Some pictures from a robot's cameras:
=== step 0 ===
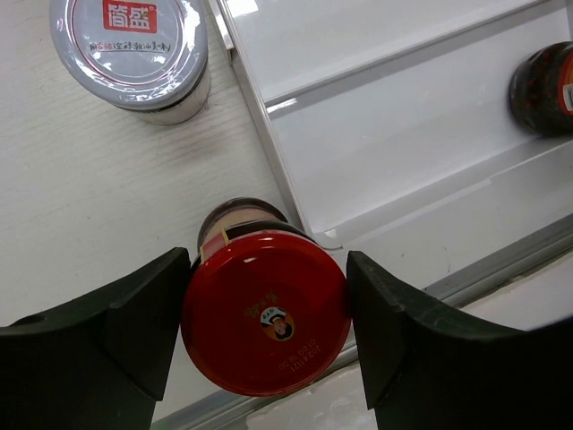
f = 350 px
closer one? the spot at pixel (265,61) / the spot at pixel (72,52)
spot at pixel (72,52)

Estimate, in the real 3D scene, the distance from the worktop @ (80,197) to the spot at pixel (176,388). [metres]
0.160

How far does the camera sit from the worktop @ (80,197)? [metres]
0.237

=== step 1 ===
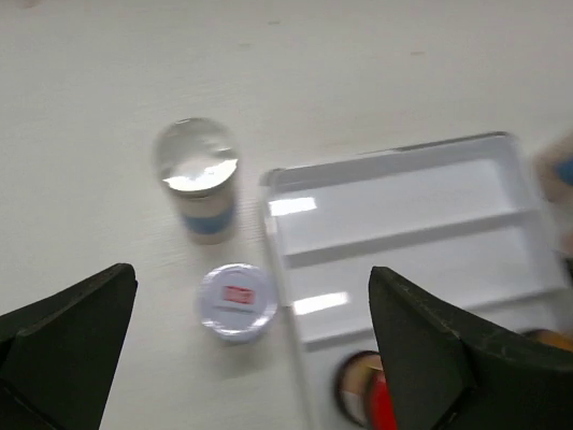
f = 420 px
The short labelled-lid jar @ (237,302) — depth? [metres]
0.319

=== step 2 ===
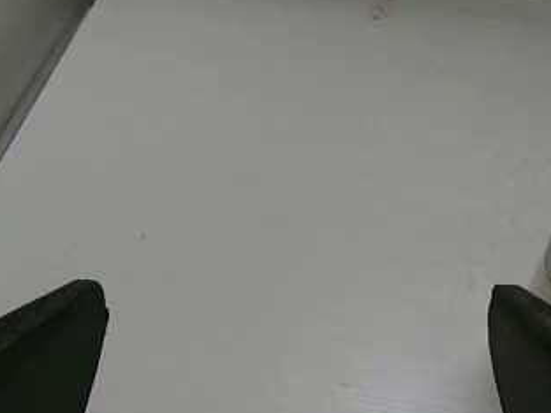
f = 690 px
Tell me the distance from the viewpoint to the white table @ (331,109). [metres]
0.561

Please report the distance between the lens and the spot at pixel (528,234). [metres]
0.478

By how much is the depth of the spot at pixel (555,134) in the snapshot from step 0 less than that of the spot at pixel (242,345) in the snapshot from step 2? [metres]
0.188

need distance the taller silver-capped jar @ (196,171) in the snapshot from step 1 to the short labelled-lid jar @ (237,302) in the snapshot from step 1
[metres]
0.104

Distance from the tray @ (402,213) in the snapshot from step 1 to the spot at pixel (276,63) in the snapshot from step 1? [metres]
0.227

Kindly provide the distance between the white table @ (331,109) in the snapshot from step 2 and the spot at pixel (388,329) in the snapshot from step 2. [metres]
0.197

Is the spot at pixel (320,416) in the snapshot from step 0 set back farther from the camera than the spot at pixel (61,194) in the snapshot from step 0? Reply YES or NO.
YES

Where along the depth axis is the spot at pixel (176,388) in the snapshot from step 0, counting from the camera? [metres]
0.272

